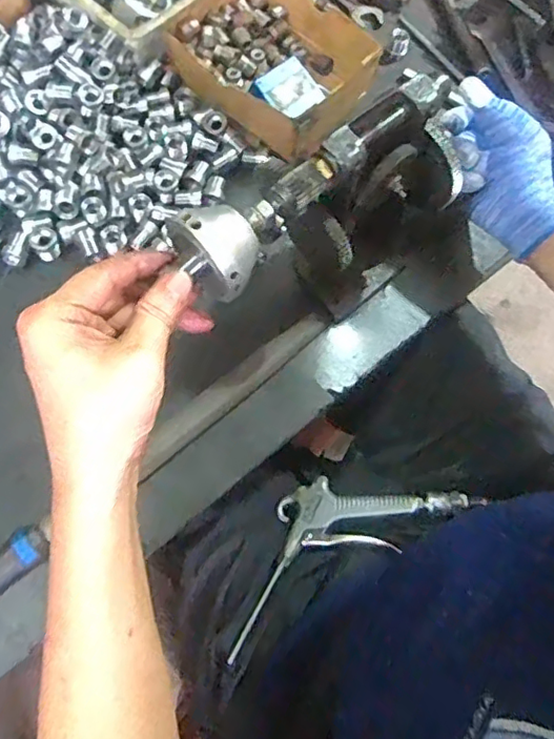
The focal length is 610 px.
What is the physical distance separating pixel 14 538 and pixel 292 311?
26.4cm

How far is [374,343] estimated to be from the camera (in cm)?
48.9

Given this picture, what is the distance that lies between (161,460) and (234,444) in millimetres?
55

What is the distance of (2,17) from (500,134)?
17.71 inches

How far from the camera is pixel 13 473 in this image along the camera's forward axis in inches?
16.87

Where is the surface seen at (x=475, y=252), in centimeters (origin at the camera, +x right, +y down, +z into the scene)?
(17.3, -10.4, 52.6)

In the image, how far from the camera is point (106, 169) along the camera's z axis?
0.494 m

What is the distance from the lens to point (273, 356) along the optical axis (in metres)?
0.458

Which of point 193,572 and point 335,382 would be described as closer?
point 335,382

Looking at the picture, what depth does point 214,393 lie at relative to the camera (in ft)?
1.486

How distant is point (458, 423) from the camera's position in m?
0.559

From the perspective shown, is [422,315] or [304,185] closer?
[304,185]

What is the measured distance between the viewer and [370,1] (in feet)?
1.980

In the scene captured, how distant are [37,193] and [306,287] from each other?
0.239 metres

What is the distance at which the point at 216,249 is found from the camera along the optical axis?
30.1 centimetres

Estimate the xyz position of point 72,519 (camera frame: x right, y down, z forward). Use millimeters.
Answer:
(-94, 68, 283)

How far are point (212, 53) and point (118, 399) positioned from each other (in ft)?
1.329

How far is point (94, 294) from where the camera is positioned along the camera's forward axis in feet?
0.951

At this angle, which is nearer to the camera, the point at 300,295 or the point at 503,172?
the point at 503,172

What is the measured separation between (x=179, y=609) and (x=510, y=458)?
0.314m

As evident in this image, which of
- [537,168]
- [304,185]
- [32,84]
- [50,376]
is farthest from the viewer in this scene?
[32,84]

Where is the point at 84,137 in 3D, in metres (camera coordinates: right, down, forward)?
(-0.163, -0.197, 0.496)

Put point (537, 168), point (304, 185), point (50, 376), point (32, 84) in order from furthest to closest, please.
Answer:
point (32, 84) > point (537, 168) > point (304, 185) > point (50, 376)
